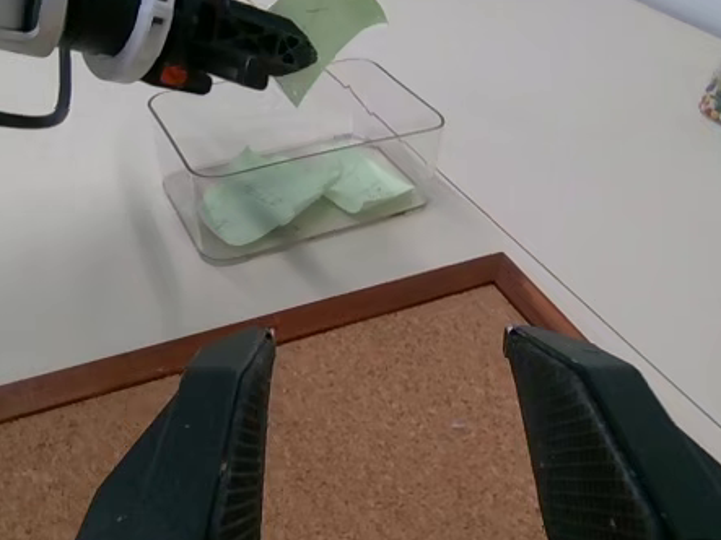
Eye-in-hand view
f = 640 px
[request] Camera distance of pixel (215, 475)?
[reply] 6.2 centimeters
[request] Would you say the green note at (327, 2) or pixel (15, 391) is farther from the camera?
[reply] the green note at (327, 2)
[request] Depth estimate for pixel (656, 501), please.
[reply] 6.1 centimeters
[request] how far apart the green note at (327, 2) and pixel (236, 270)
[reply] 15.0 centimeters
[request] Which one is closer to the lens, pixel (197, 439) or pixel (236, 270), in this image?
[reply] pixel (197, 439)
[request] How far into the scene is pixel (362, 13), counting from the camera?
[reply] 35.1 centimeters
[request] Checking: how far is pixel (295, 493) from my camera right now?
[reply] 23.3 centimeters
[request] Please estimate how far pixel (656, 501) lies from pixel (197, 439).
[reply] 4.5 centimeters
